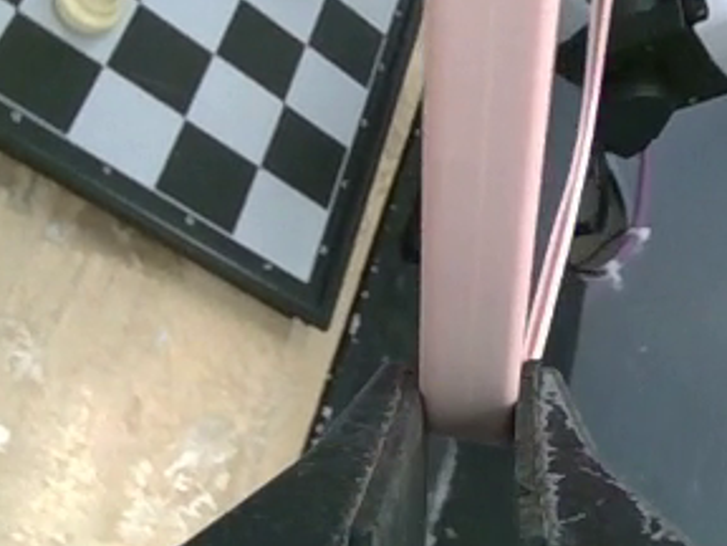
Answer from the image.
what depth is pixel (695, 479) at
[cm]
57.4cm.
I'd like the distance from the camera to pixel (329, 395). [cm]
45.6cm.
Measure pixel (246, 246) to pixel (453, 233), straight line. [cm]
32.0cm.
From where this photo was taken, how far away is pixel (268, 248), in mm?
438mm.
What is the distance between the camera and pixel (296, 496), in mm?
100mm.
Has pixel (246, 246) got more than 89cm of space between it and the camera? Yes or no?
No.
